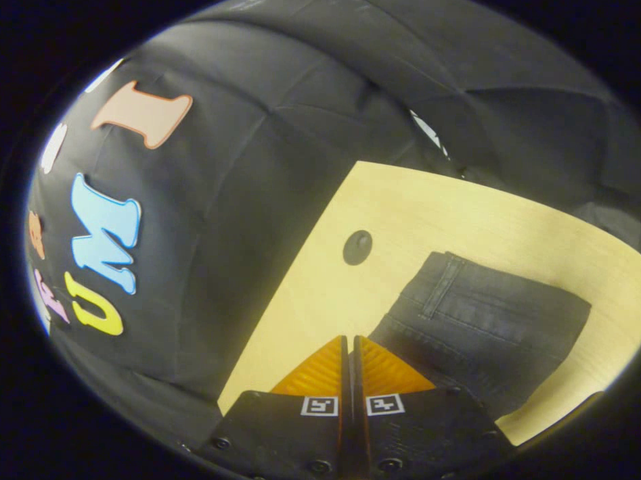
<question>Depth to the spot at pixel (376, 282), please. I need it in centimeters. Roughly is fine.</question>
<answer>~24 centimeters</answer>
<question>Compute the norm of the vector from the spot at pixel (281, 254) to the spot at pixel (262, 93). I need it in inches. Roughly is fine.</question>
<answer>~17 inches</answer>
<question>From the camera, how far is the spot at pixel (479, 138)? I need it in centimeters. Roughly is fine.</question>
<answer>~34 centimeters</answer>
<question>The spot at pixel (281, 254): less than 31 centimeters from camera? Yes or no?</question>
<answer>No</answer>
